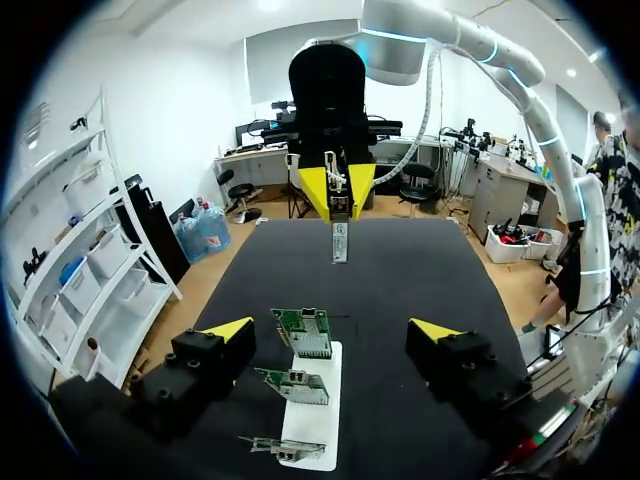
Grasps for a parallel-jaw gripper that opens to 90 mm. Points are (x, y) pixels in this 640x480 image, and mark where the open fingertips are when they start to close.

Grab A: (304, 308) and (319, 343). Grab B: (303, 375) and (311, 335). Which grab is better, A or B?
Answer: A

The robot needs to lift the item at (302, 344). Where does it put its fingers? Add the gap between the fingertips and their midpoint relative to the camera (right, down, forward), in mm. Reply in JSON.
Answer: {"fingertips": [[266, 324], [336, 326]], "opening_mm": 88, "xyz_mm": [-36, 99, 240]}

